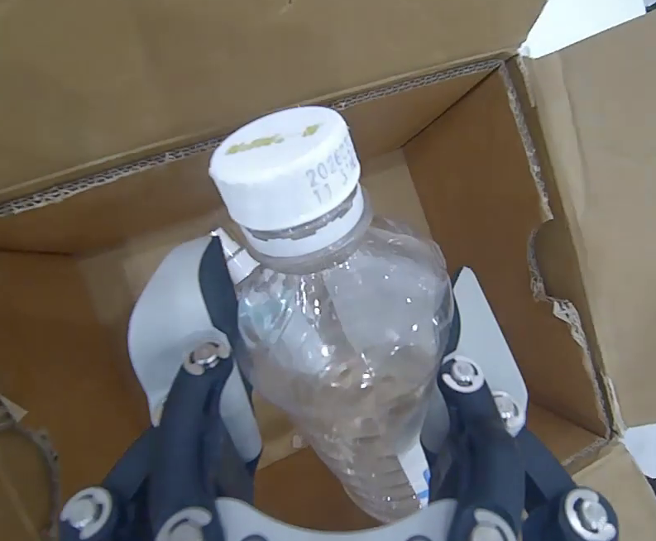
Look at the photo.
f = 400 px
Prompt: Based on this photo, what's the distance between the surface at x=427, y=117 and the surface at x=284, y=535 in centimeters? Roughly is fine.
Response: 27 cm

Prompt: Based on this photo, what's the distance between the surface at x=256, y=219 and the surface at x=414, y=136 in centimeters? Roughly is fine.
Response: 26 cm

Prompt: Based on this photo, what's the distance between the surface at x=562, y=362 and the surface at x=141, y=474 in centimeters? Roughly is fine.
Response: 25 cm

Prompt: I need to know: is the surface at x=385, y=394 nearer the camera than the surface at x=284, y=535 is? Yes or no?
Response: No

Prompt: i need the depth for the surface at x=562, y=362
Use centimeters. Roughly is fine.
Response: 24 cm

